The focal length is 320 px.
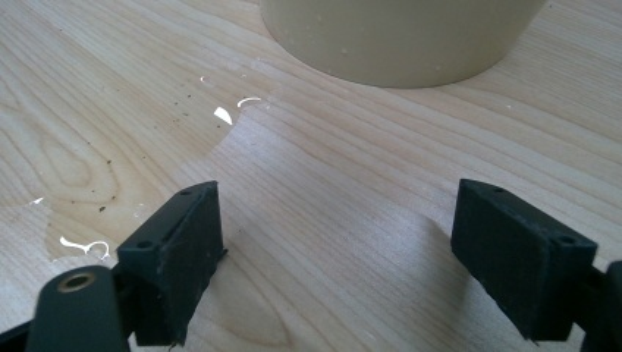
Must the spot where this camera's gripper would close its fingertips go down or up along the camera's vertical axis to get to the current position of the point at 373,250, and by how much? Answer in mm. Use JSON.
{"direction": "down", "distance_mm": 18}

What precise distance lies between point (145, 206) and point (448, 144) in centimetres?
11.3

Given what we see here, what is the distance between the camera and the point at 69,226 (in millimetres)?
106

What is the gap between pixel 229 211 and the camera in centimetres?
10.9

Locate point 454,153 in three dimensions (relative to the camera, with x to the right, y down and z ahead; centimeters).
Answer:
(5.5, -0.9, 12.1)

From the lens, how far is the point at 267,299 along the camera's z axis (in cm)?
9.6

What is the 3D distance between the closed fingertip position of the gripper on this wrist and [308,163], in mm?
16

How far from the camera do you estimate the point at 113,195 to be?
0.112 metres

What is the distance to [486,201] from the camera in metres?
0.075

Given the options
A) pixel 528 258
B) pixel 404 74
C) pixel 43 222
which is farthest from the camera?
pixel 404 74

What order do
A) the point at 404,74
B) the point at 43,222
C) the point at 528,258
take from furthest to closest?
the point at 404,74
the point at 43,222
the point at 528,258

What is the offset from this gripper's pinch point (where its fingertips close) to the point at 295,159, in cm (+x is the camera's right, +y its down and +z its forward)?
(-1.4, -1.3, 0.7)

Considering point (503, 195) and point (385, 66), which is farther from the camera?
point (385, 66)

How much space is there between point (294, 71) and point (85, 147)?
8.9 cm

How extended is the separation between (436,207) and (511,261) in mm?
43

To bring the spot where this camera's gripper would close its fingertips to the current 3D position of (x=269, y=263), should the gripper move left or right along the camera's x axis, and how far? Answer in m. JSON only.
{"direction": "left", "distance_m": 0.022}

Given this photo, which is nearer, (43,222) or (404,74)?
(43,222)

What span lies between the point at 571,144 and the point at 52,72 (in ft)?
0.724

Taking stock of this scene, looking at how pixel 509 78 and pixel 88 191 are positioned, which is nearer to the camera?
pixel 88 191

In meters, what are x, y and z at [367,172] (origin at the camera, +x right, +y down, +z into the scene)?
(0.021, -0.001, 0.117)

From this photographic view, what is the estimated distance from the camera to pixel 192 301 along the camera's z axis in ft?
0.225

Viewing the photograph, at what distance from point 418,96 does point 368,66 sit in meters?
0.025

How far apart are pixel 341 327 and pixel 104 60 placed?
0.151 metres

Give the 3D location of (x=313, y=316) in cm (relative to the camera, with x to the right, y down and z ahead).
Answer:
(0.1, 4.1, 9.3)

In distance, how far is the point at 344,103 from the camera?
133 millimetres

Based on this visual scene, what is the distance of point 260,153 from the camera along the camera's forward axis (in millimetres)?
121

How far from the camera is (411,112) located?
13.1 centimetres
